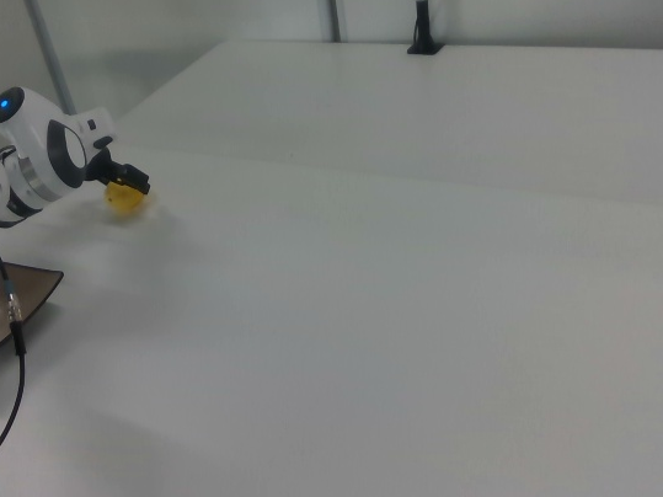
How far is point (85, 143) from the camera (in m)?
1.238
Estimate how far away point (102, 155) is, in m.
1.304
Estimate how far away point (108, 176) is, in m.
1.351
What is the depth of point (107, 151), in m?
1.323
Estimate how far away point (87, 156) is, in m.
1.256
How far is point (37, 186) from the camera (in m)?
1.124
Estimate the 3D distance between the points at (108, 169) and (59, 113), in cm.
16.1
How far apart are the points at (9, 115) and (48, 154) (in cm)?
8.5
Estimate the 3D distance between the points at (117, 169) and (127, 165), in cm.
2.2
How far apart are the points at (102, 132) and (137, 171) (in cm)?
12.2
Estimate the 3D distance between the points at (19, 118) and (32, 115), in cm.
2.1
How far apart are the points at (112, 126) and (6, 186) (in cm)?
34.7
